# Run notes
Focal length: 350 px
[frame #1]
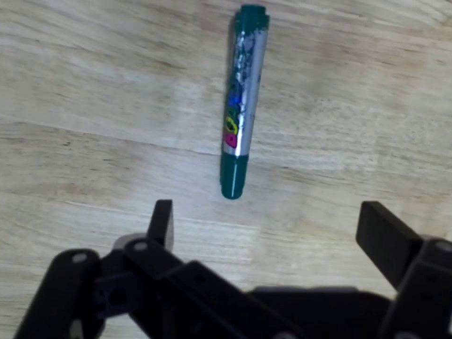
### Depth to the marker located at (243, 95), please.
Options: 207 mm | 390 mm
207 mm

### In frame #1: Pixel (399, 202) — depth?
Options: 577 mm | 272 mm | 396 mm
272 mm

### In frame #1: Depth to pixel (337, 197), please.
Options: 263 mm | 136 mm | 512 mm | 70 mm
263 mm

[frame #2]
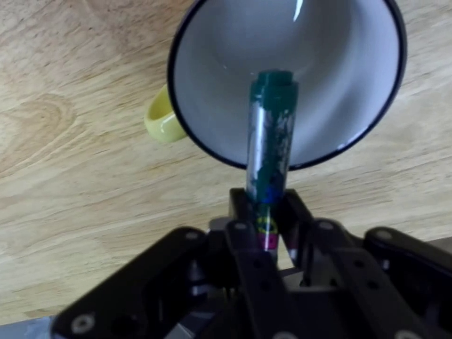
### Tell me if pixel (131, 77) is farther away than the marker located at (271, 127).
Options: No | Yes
Yes

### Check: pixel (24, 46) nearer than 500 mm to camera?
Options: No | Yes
Yes

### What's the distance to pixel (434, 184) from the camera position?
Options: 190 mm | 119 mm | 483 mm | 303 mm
303 mm

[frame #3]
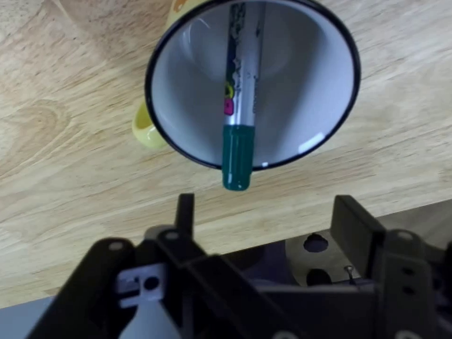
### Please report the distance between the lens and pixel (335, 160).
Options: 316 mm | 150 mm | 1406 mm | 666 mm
316 mm

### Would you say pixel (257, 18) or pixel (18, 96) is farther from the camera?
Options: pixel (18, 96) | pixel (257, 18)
pixel (18, 96)

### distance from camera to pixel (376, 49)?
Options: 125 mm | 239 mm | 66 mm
239 mm

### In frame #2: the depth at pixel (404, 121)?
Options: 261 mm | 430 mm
261 mm

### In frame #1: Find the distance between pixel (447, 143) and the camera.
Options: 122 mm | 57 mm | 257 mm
257 mm

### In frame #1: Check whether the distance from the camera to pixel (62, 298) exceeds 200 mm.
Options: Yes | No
No

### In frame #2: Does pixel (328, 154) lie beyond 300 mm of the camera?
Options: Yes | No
No

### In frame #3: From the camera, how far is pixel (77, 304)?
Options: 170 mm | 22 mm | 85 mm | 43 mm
85 mm

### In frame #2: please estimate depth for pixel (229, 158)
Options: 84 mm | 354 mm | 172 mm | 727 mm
172 mm

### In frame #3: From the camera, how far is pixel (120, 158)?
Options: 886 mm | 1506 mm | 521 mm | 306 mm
306 mm

